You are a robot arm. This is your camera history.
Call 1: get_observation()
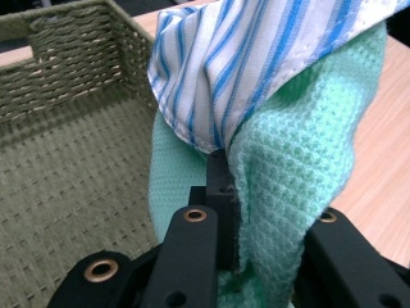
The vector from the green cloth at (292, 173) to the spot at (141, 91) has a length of 307 millimetres.
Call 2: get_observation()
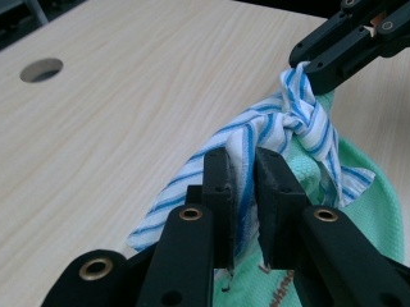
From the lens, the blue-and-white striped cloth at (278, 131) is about 114 millimetres away.
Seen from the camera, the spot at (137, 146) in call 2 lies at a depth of 255 millimetres.
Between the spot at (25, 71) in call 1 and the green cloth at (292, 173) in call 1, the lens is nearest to the green cloth at (292, 173) in call 1.
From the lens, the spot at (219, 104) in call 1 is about 96 millimetres away.
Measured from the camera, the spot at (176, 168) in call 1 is 156 millimetres away.
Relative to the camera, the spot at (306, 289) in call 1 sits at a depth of 67 millimetres.
